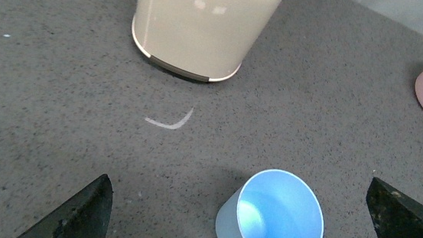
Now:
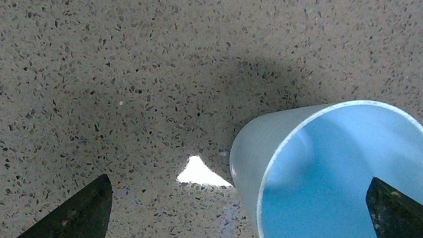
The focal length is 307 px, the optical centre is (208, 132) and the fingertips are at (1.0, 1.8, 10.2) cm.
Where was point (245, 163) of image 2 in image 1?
[225, 220]
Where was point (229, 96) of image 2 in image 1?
[216, 186]
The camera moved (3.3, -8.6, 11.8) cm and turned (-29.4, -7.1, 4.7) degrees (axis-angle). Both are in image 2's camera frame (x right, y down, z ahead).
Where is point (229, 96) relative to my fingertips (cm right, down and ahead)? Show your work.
Match in image 1: (216, 186)
Lens distortion: small
Without the rotation = (216, 186) rotated by (29.4, 7.1, -4.7) degrees = (254, 21)
Shift in y = 21 − 96 = -75 px
Pixels from centre = 21 − 132 = -111 px
Depth = (focal length × move down − pixels from centre × move ahead) / shift = (307 × (-8.6) − (-111) × 11.8) / (-75) = (-2640.2 − (-1309.8)) / (-75) = -1330.4 / (-75) = 17.7 cm
Right of the camera = (x − centre x) × depth / focal length = (229 − 208) × 17.7 / 307 = 1.2 cm
Down from the camera = (y − centre y) × depth / focal length = (96 − 132) × 17.7 / 307 = -2.1 cm
From the fingertips = (right, down, depth) − fingertips = (1.2, -2.1, 17.7) − (1.0, 1.8, 10.2) = (0.2, -3.9, 7.5) cm
Between the fingers? no
